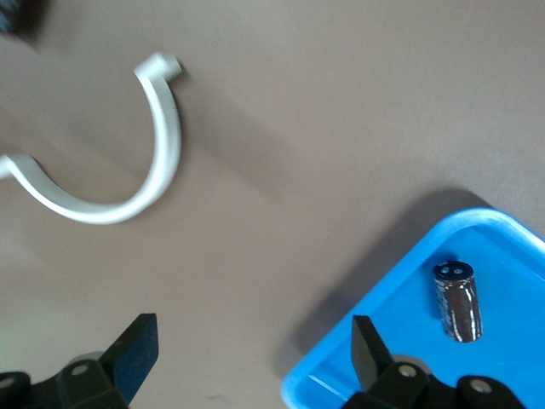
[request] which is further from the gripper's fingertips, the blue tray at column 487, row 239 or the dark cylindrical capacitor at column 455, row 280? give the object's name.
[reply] The blue tray.
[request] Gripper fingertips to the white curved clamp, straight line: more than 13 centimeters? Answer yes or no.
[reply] Yes.
